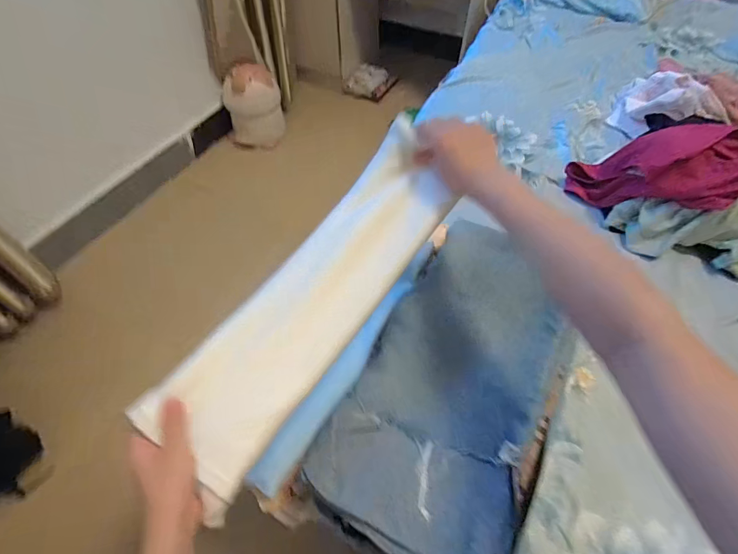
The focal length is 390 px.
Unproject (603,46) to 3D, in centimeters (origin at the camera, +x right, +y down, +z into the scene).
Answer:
(74.0, -72.6, 124.6)

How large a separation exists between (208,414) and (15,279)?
1.17 metres

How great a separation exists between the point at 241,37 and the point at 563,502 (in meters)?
1.71

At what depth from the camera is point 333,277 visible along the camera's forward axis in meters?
0.48

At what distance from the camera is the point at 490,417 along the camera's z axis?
446mm

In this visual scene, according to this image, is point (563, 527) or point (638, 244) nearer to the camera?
point (563, 527)

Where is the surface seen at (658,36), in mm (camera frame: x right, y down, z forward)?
(924, -767, 1259)

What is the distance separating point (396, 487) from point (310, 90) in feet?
6.36

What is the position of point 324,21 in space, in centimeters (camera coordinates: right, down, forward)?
(-19.9, -113.6, 175.7)

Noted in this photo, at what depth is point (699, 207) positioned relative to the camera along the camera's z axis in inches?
27.49

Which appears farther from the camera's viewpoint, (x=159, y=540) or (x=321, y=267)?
(x=321, y=267)

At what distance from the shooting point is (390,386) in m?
0.48

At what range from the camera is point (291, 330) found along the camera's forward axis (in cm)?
46.4

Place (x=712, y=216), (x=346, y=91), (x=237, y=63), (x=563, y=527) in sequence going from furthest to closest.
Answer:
1. (x=346, y=91)
2. (x=237, y=63)
3. (x=712, y=216)
4. (x=563, y=527)

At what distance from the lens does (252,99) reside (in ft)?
5.31

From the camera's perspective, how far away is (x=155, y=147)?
1564mm

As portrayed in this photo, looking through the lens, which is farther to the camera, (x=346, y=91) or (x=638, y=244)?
(x=346, y=91)

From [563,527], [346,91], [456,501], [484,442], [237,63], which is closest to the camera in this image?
[456,501]

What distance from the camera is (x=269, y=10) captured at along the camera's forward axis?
1548 mm

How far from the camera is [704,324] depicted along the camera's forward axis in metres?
0.71

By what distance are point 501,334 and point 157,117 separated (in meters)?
1.61

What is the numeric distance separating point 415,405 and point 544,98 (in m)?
1.00

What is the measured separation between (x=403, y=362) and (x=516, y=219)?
0.737 ft
